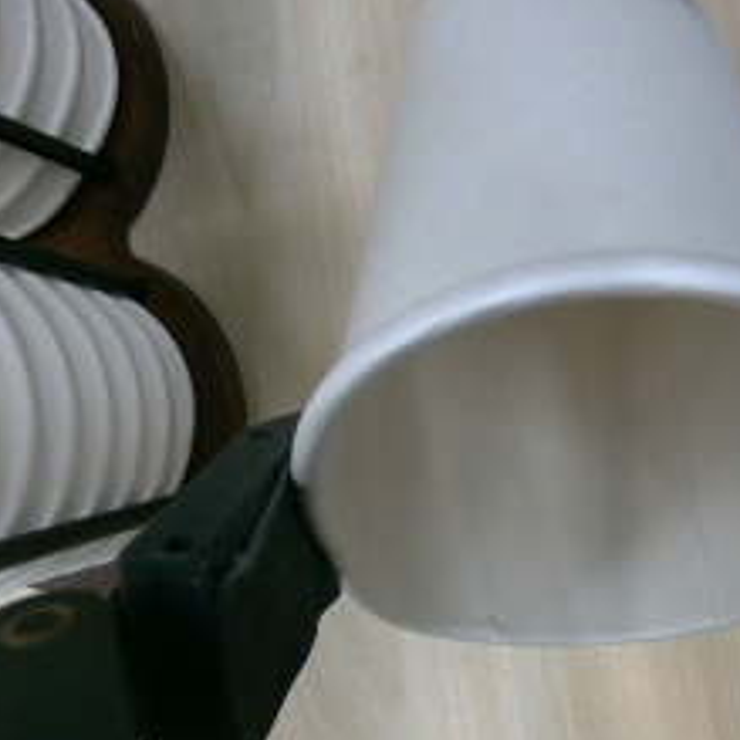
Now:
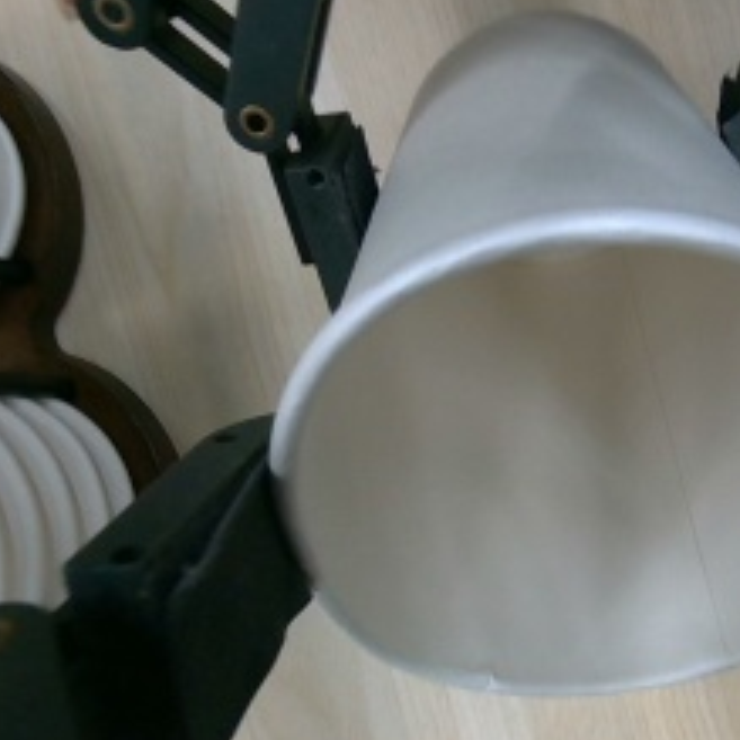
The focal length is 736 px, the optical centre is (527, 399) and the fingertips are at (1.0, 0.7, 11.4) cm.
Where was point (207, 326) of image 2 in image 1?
[280, 243]
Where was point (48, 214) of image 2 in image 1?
[137, 118]
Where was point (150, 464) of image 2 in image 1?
[214, 371]
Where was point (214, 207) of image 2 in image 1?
[298, 126]
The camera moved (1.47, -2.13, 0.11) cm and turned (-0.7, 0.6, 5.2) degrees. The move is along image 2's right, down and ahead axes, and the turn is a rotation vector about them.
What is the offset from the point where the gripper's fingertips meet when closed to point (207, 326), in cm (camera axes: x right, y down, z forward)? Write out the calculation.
Match in image 1: (280, 243)
Lens distortion: small
Corrected for the turn = (280, 243) rotated by (0.7, -0.6, -5.2) degrees = (257, 257)
Shift in y = 257 - 326 = -69 px
Pixels from centre = 257 - 399 = -142 px
Depth = (focal length × move down - pixels from centre × move ahead) / shift = (736 × (-2.13) - (-142) × 0.11) / (-69) = (-1567.68 - (-15.62)) / (-69) = -1552.06 / (-69) = 22.5 cm
Right of the camera = (x - centre x) × depth / focal length = (207 - 527) × 22.5 / 736 = -9.8 cm
Down from the camera = (y - centre y) × depth / focal length = (326 - 399) × 22.5 / 736 = -2.2 cm
Offset = (right, down, depth) - fingertips = (-9.8, -2.2, 22.5) - (1.0, 0.7, 11.4) = (-10.8, -2.9, 11.1) cm
Between the fingers? no
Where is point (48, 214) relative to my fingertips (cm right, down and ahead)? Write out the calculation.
Match in image 1: (137, 118)
Lens distortion: small
Corrected for the turn = (137, 118) rotated by (0.7, -0.6, -5.2) degrees = (101, 143)
Shift in y = 143 - 214 = -71 px
Pixels from centre = 143 - 399 = -256 px
Depth = (focal length × move down - pixels from centre × move ahead) / shift = (736 × (-2.13) - (-256) × 0.11) / (-71) = (-1567.68 - (-28.16)) / (-71) = -1539.52 / (-71) = 21.7 cm
Right of the camera ≈ -14.3 cm
Down from the camera ≈ -5.5 cm
Offset = (right, down, depth) - fingertips = (-14.3, -5.5, 21.7) - (1.0, 0.7, 11.4) = (-15.3, -6.2, 10.3) cm
Between the fingers? no
